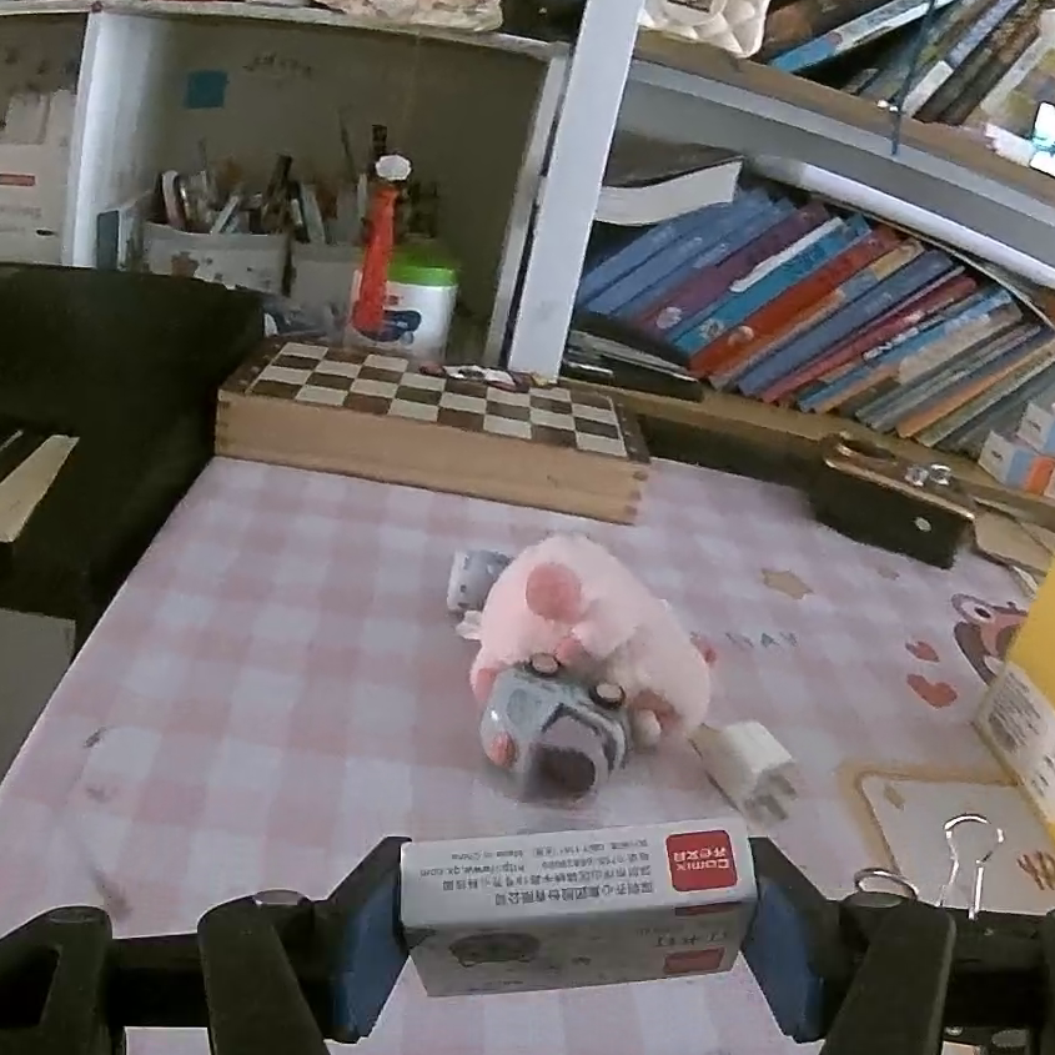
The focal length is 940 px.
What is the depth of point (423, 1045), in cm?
27.5
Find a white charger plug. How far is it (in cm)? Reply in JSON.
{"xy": [760, 767], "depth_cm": 39.8}
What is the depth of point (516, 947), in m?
0.131
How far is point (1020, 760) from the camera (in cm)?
47.3
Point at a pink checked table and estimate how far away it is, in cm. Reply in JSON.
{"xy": [284, 704], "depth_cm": 40.0}
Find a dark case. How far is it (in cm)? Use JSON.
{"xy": [889, 511], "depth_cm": 69.9}
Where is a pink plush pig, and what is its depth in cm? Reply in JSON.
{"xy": [596, 617], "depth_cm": 39.3}
